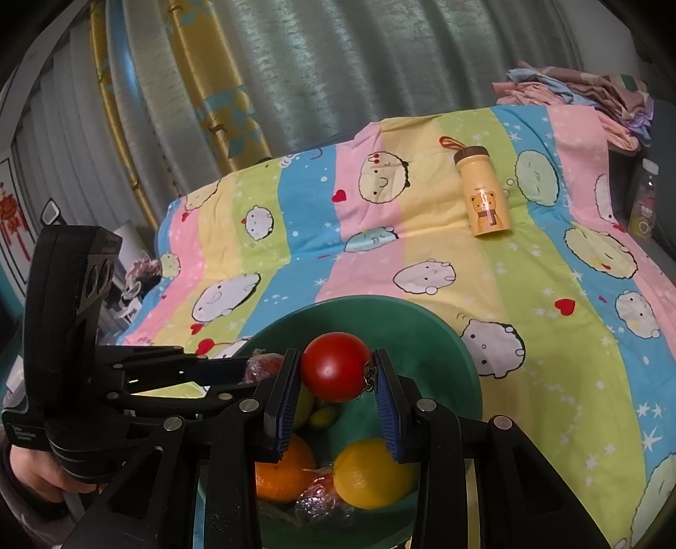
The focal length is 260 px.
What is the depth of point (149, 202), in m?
0.908
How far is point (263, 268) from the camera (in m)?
0.538
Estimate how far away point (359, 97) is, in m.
0.696
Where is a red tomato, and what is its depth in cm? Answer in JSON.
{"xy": [334, 359], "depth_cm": 10.4}
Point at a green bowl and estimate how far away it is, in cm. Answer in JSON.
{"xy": [426, 351], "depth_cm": 19.1}
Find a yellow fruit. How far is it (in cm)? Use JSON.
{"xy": [369, 479], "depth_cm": 12.4}
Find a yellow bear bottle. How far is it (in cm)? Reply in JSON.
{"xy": [484, 199], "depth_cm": 32.3}
